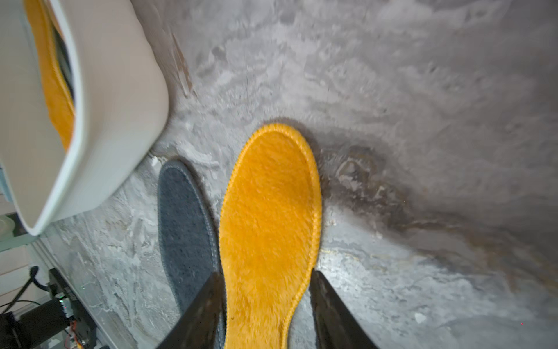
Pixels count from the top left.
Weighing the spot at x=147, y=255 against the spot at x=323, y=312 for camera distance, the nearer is the spot at x=323, y=312.
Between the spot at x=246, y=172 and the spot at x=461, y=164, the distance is 12 cm.
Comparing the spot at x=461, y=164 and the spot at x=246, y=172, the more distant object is the spot at x=246, y=172.
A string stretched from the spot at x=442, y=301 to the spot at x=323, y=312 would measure 8 cm.
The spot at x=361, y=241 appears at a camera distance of 12 cm.
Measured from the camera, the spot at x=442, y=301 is 10 cm away.
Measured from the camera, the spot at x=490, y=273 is 9 cm away.
